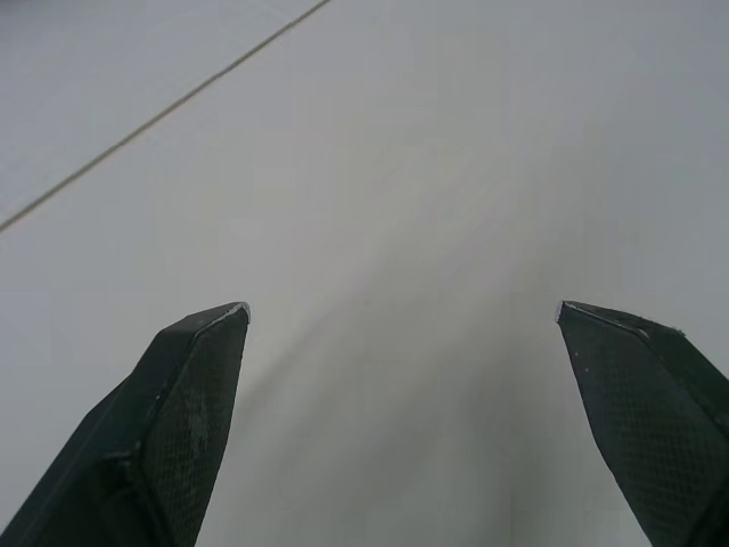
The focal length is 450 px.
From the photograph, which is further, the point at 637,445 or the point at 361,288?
the point at 361,288

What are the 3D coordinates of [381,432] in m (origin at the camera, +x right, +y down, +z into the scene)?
(0.006, 0.050, 0.140)

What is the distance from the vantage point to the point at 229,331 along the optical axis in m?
0.09

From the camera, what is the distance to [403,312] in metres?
0.17

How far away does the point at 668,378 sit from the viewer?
6.5 centimetres

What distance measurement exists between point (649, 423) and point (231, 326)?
0.239ft

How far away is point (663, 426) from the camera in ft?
0.22

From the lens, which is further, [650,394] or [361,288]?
[361,288]

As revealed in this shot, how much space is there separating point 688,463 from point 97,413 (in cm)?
8.1

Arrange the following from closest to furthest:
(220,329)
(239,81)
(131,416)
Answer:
(131,416) < (220,329) < (239,81)

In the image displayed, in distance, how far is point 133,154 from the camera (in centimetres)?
24.0

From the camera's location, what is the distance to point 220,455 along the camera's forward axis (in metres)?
0.08

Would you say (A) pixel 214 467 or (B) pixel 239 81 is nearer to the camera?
(A) pixel 214 467

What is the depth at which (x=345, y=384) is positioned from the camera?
154 mm

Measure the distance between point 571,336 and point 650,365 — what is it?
0.084 ft

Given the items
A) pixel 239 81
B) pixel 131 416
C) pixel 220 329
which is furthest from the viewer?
pixel 239 81

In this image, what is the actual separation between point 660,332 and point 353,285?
0.12m

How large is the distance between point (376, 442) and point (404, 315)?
4.7 centimetres

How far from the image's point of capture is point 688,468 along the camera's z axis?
61 mm

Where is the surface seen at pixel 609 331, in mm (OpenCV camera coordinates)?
(44, 11, 79)

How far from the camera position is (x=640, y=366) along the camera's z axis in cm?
7.1

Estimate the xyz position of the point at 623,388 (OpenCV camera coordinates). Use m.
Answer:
(0.044, 0.020, 0.076)

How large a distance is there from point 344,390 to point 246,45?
0.22 m
